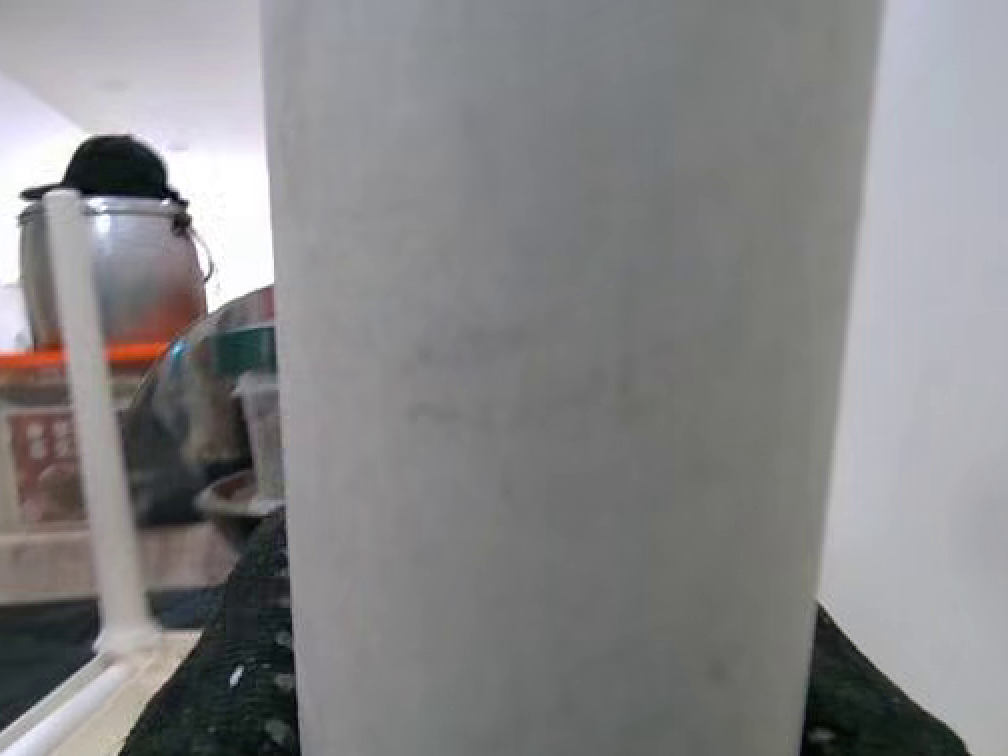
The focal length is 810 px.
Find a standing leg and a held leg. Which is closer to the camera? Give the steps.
Standing leg: pixel (95, 423), depth: about 67.8 cm
Held leg: pixel (569, 459), depth: about 5.4 cm
Compare the depths: 5.4 < 67.8
Closer to the camera: held leg
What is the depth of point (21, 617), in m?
0.85
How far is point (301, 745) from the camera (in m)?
0.06
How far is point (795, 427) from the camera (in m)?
0.06
